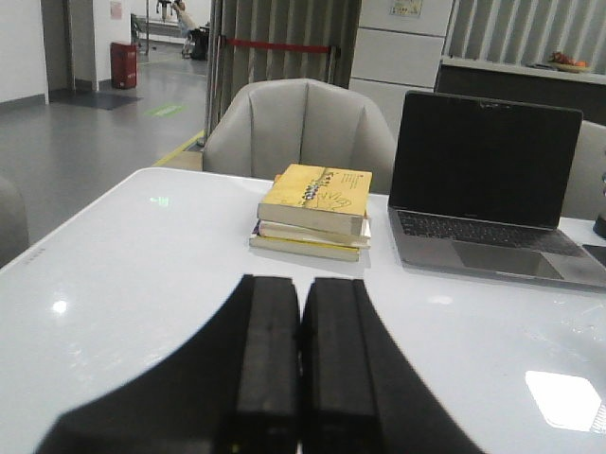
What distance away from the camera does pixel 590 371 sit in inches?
18.67

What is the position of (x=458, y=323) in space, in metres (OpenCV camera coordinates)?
(0.175, 0.133, 0.526)

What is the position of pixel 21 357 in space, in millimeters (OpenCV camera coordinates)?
(-244, 130, 404)

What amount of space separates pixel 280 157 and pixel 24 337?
809mm

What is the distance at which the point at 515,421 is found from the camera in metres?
0.40

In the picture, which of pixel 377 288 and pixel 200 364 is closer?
pixel 200 364

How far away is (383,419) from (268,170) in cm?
111.0

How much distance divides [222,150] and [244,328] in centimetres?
100.8

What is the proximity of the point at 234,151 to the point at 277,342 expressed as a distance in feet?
3.40

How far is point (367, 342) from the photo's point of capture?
89mm

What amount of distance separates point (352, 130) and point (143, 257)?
2.335 feet

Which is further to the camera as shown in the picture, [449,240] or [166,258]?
[449,240]

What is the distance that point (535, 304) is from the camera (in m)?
0.59

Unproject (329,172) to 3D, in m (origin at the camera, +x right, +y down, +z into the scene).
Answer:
(0.045, -0.057, 0.795)

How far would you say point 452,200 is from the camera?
0.82 m

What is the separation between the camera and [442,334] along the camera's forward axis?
1.651 ft

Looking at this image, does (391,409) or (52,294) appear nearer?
(391,409)

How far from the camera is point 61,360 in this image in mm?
404

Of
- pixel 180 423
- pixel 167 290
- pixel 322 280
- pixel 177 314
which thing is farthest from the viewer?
pixel 167 290

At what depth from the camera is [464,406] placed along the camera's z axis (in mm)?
408

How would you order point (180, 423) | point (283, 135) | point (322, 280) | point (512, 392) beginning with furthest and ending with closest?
point (283, 135) → point (512, 392) → point (322, 280) → point (180, 423)

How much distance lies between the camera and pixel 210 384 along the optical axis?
2.95 inches
